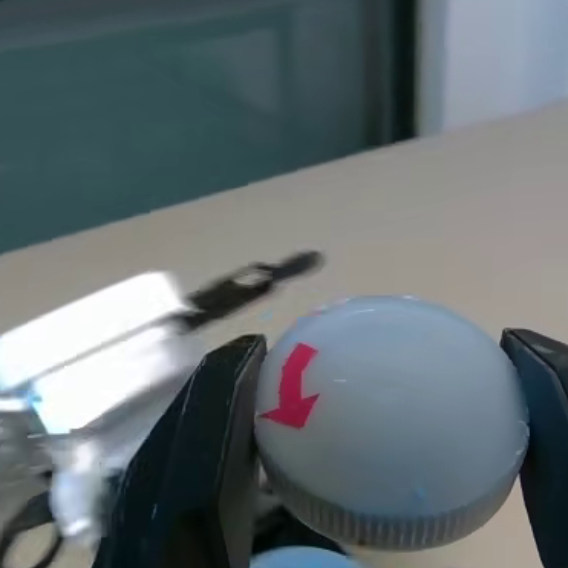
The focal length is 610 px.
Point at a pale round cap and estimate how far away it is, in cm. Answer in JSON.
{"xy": [395, 426], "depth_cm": 10.7}
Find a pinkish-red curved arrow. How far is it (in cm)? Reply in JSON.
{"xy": [293, 388], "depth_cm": 11.3}
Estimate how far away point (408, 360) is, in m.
0.116
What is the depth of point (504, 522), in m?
0.382
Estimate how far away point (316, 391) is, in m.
0.112
